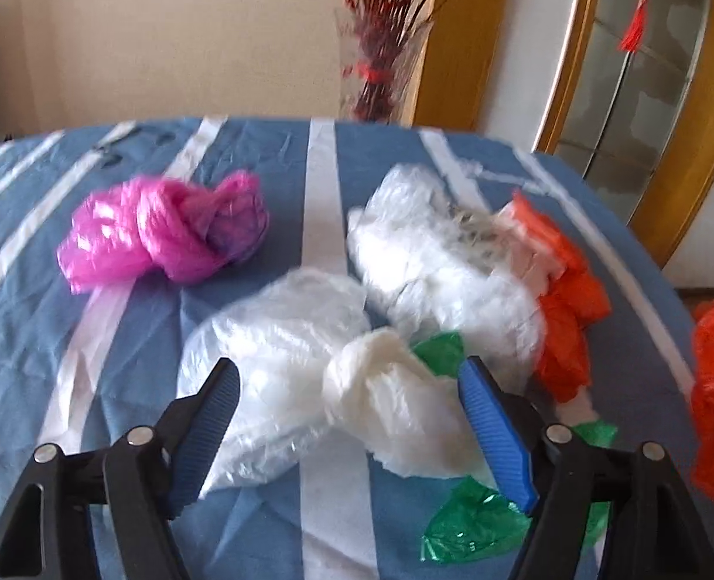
So how far is the point at [242, 110] from the point at [482, 324]?
A: 500 millimetres
B: 1235 millimetres
C: 785 millimetres
-> C
The point at [317, 255] or the point at [346, 119]: which one is farther away from the camera?
A: the point at [317, 255]
B: the point at [346, 119]
-> B
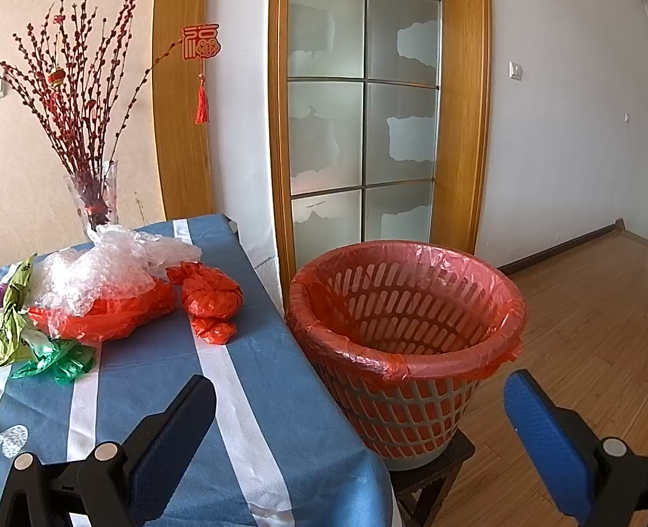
So how far is the point at [143, 438] from the point at [109, 149]?
A: 1049 millimetres
B: 637 millimetres
C: 1728 millimetres
-> A
The point at [474, 364] or the point at [343, 82]: which one is farther away from the camera?
A: the point at [343, 82]
B: the point at [474, 364]
-> A
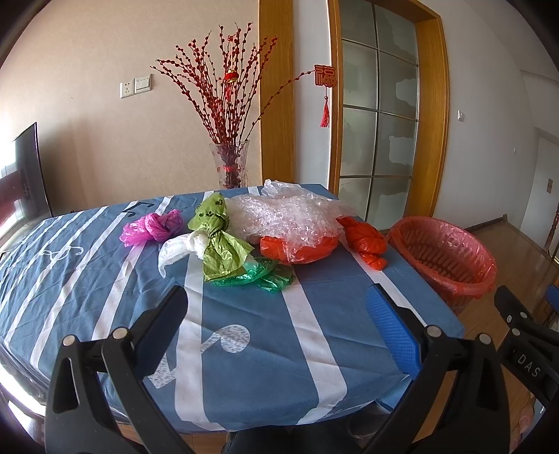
So how far is the point at [186, 105] from the point at [131, 87]?
A: 191 millimetres
B: 316 millimetres
-> B
The point at [159, 182] or the point at [269, 402]: which one is farther away from the camera?
A: the point at [159, 182]
B: the point at [269, 402]
-> A
